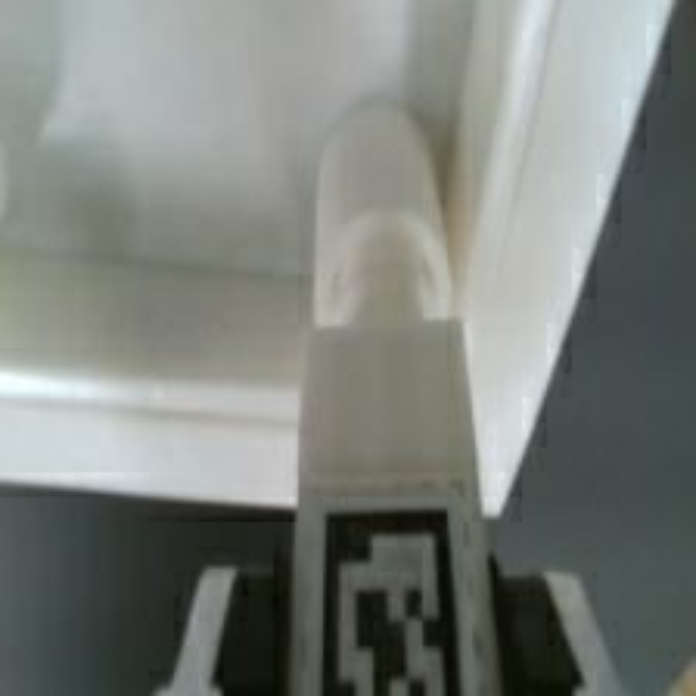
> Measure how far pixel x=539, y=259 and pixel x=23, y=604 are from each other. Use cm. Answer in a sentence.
As the crow flies, pixel x=539, y=259 to pixel x=23, y=604 is 24.0 cm.
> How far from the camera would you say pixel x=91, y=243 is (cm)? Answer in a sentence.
The distance between the lens and pixel x=91, y=243 is 14.2 cm.
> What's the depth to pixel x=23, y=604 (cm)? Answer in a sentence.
The scene depth at pixel x=23, y=604 is 22.8 cm.
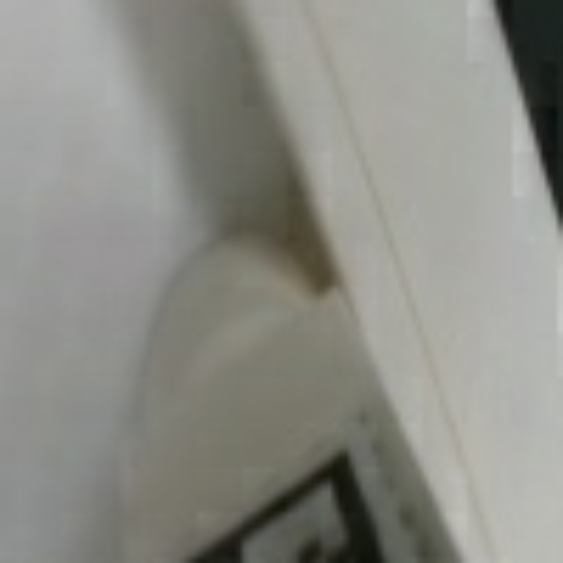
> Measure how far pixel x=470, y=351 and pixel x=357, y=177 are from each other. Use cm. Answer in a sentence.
As the crow flies, pixel x=470, y=351 to pixel x=357, y=177 is 2.2 cm.
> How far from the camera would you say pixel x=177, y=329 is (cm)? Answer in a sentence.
The distance between the lens and pixel x=177, y=329 is 13.3 cm.
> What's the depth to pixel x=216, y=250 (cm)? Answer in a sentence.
The scene depth at pixel x=216, y=250 is 14.3 cm.
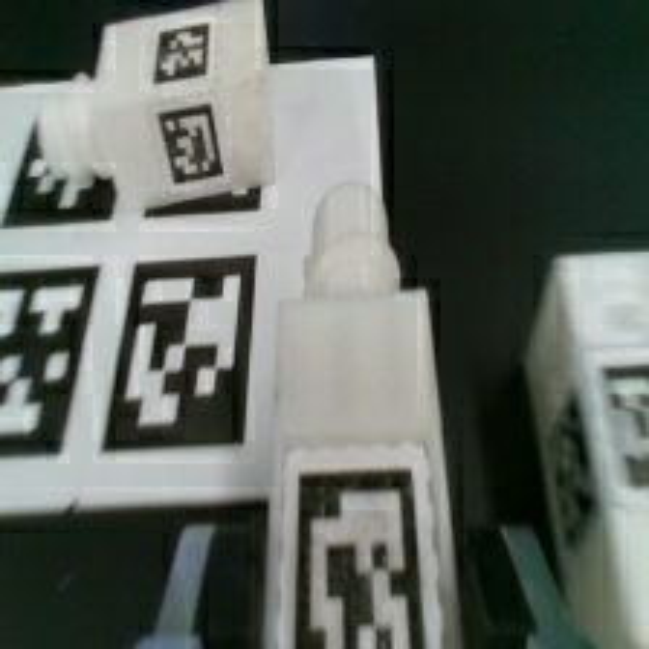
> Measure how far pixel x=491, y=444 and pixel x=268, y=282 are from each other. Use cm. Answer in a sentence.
As the crow flies, pixel x=491, y=444 to pixel x=268, y=282 is 8.5 cm.
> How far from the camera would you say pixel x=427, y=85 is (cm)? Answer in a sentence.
The distance between the lens and pixel x=427, y=85 is 21.1 cm.
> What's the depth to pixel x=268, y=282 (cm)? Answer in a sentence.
The scene depth at pixel x=268, y=282 is 17.3 cm.
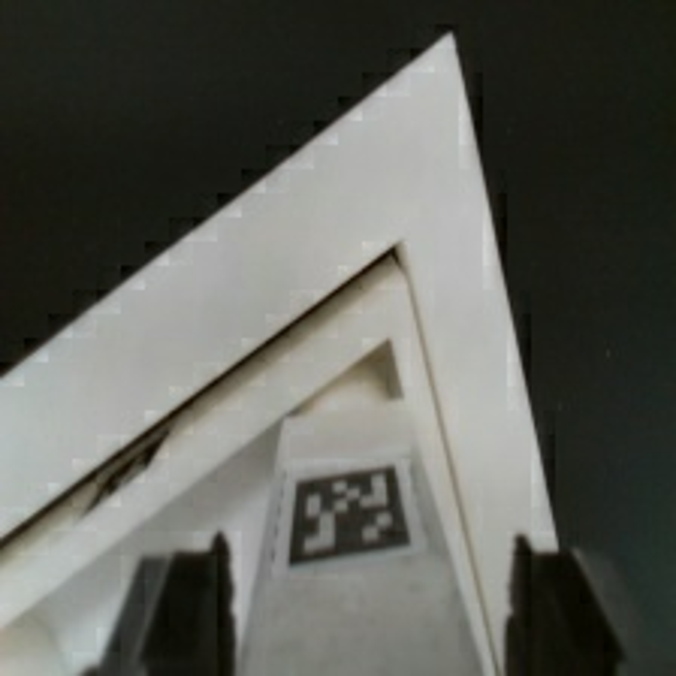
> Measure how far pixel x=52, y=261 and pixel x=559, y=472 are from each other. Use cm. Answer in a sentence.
As the crow flies, pixel x=52, y=261 to pixel x=559, y=472 is 15.5 cm.
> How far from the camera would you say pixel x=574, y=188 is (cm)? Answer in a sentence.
The distance between the lens and pixel x=574, y=188 is 13.8 cm.
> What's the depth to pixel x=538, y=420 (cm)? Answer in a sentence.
The scene depth at pixel x=538, y=420 is 14.5 cm.
